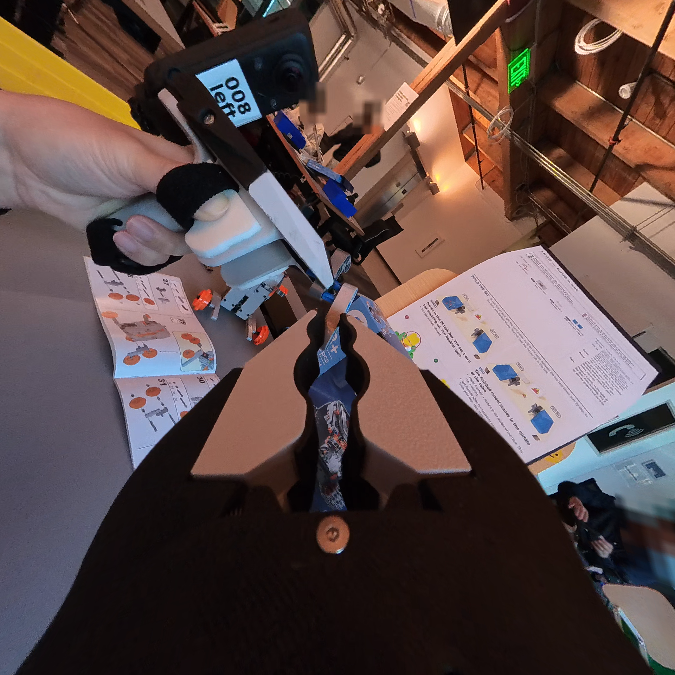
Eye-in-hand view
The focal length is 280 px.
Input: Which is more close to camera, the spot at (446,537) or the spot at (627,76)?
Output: The spot at (446,537)
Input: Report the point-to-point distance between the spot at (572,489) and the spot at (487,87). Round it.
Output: About 5.6 metres
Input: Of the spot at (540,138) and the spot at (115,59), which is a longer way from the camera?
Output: The spot at (540,138)
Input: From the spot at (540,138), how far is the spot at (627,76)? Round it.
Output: About 1.8 metres
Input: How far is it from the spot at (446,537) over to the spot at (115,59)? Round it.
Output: About 4.1 metres
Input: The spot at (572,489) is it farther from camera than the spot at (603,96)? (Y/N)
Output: N
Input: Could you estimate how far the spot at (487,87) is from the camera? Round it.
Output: About 4.5 metres
